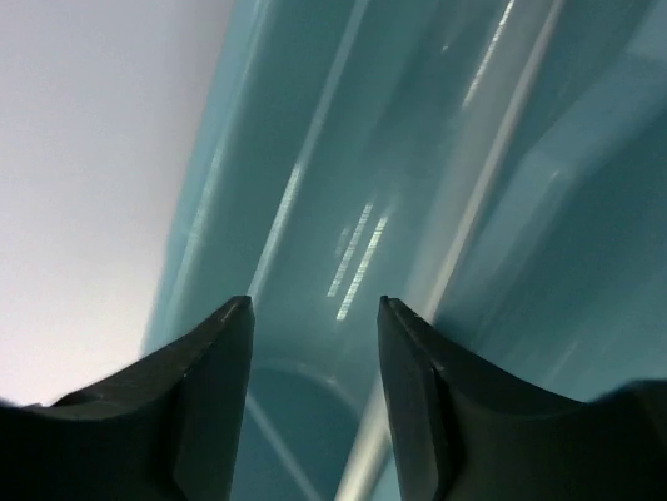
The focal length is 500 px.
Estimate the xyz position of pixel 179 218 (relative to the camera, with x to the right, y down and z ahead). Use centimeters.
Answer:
(-7.1, -1.5, 22.6)

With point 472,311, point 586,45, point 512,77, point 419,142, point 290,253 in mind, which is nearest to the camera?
point 472,311

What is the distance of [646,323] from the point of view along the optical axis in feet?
0.506

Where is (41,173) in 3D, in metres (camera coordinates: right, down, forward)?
(-0.138, -0.036, 0.226)

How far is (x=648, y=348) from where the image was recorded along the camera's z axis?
0.155 metres

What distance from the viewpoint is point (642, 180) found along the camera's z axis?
132mm

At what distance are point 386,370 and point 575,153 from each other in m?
0.073

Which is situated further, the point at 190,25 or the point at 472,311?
the point at 190,25

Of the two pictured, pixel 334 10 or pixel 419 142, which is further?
pixel 419 142

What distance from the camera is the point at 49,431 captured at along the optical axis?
1.71 inches

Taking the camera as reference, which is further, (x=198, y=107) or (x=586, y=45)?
(x=198, y=107)

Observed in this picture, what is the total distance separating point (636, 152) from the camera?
12.5 cm

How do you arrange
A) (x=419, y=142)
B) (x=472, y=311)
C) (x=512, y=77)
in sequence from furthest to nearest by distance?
(x=419, y=142)
(x=512, y=77)
(x=472, y=311)

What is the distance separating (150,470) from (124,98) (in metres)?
0.206

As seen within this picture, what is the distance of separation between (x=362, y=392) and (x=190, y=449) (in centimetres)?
17.8

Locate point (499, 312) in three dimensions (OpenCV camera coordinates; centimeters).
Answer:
(4.4, 1.6, 13.3)

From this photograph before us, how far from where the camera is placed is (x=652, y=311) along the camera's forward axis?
153mm

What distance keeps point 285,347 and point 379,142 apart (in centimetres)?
11.9

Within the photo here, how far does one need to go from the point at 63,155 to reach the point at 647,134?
231 millimetres

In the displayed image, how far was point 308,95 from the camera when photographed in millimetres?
209

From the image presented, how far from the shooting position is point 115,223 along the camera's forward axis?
264 millimetres

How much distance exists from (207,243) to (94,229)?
8.0 centimetres

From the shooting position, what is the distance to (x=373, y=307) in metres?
0.242
